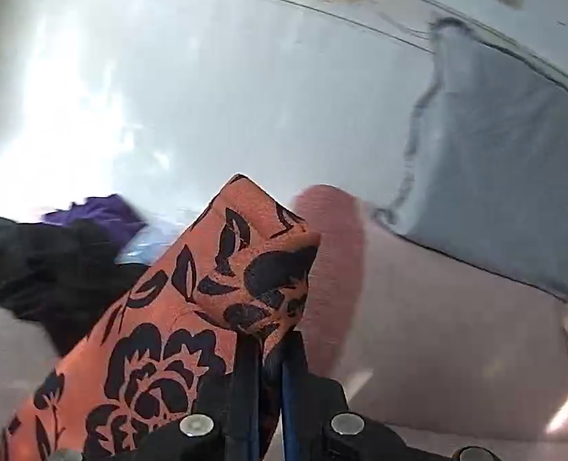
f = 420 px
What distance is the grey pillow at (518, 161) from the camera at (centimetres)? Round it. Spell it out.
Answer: sixty centimetres
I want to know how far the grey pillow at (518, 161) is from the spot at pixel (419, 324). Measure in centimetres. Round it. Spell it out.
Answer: thirty-one centimetres
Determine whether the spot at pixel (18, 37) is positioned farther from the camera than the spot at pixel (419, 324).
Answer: yes
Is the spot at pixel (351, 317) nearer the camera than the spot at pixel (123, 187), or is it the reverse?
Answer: the spot at pixel (351, 317)
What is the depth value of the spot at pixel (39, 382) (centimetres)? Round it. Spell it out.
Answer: thirty-nine centimetres
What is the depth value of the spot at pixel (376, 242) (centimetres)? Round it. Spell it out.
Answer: sixty centimetres
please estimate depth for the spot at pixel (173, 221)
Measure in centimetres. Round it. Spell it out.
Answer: seventy-seven centimetres
